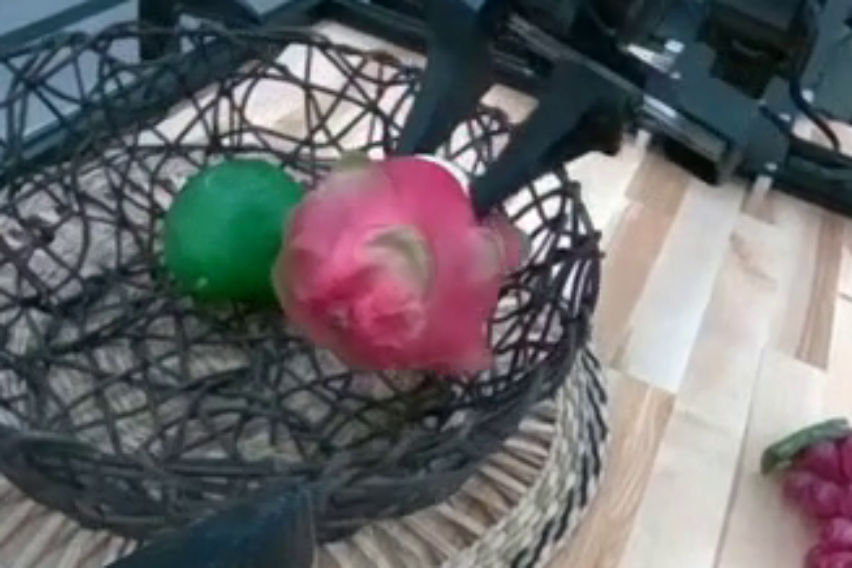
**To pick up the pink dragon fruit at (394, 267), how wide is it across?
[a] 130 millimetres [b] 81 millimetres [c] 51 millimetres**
b

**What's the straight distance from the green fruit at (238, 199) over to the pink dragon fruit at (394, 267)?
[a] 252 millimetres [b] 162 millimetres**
b

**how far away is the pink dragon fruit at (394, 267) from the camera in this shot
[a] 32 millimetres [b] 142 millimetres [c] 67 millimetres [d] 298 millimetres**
d

